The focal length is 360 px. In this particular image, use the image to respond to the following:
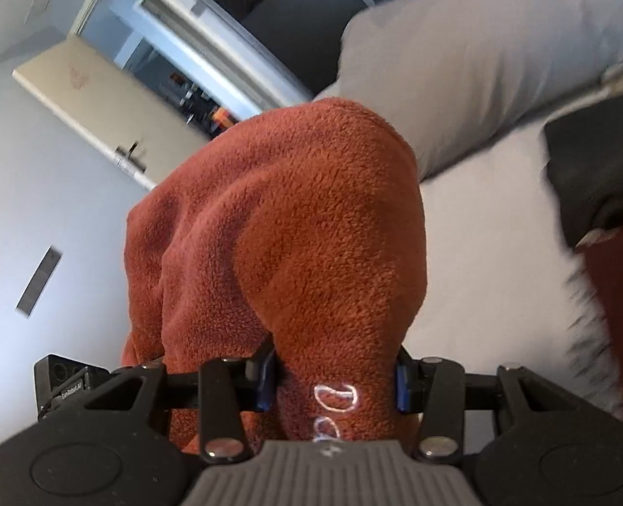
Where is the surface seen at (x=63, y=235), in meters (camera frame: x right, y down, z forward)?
(-1.413, -0.102, 1.716)

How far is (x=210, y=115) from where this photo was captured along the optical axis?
3.829 metres

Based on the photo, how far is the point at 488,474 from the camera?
47mm

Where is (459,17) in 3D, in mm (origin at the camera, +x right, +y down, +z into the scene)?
(270, -445, 536)

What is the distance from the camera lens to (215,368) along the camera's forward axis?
91mm

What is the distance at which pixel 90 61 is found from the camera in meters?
2.083

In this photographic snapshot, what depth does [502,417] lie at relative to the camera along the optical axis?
0.224ft

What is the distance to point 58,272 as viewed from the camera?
163.9 cm

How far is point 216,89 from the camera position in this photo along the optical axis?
11.277ft

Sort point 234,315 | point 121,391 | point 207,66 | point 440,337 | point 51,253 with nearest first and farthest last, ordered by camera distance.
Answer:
point 121,391 < point 234,315 < point 440,337 < point 51,253 < point 207,66

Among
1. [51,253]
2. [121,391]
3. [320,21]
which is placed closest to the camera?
[121,391]

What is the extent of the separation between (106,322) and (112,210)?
0.689 meters

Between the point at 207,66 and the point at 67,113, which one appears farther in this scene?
the point at 207,66

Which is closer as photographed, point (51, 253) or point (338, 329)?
point (338, 329)

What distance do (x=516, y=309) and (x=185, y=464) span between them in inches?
17.12

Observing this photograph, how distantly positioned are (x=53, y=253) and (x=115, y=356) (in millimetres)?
665

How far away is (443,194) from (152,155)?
7.287 ft

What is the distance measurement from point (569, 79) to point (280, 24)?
2107 millimetres

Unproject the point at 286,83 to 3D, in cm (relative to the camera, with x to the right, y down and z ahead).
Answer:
(-18.8, -116.3, 231.0)

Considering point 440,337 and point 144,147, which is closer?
point 440,337

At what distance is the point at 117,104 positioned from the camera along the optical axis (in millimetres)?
2169

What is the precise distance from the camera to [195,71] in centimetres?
329.5

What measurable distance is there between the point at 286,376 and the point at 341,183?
0.061 meters
